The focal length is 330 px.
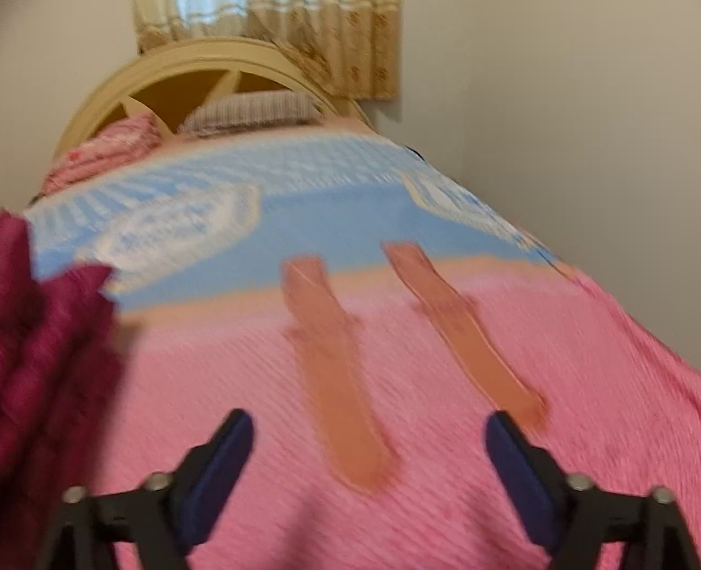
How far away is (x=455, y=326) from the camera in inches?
11.24

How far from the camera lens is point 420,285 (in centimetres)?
34.0

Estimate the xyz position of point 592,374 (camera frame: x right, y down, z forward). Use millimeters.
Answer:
(220, 75, 233)

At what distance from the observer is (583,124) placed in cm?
91.9

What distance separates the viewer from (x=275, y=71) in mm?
1398

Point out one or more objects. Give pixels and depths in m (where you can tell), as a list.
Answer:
- bare pink bedspread [430,550]: 0.131 m
- curtained window [268,5]
- cream arched headboard [203,60]
- jacket [20,388]

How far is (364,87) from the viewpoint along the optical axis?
151.5cm

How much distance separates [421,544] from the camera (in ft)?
0.440

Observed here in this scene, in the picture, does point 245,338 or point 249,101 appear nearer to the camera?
point 245,338

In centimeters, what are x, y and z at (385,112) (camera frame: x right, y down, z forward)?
(18.1, -97.3, 167.3)

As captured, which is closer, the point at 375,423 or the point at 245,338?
the point at 375,423

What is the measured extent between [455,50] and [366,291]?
184.7cm

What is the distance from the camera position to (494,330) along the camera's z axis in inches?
11.08

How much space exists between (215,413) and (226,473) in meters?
0.148

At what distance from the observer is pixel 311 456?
0.601ft

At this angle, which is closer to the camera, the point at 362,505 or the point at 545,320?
the point at 362,505

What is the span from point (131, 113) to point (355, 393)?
1.883 meters

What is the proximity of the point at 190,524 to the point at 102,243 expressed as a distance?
0.585 m
